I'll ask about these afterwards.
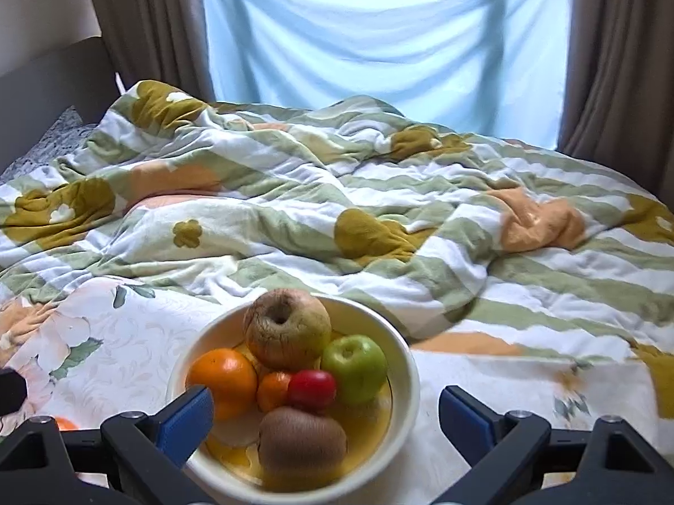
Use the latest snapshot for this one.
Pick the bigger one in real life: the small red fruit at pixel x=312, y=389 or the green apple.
the green apple
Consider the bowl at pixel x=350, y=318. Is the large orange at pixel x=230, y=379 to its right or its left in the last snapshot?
left
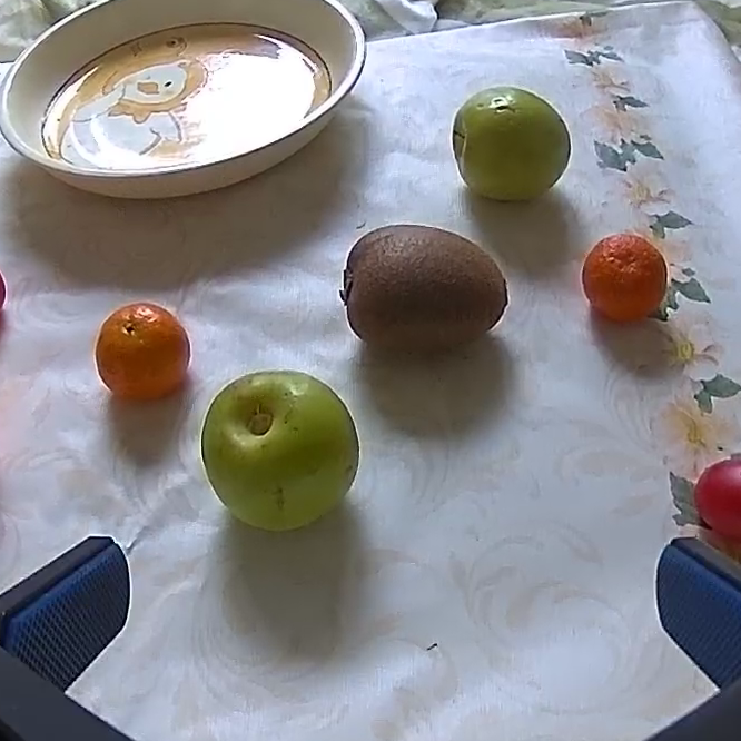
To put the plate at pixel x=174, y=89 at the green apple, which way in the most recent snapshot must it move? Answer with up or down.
down
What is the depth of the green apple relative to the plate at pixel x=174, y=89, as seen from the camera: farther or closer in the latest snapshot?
closer
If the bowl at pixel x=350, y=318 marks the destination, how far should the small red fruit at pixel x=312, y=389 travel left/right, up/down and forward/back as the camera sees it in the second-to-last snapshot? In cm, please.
3.2 cm to the right, then 4.5 cm up, then 8.6 cm forward
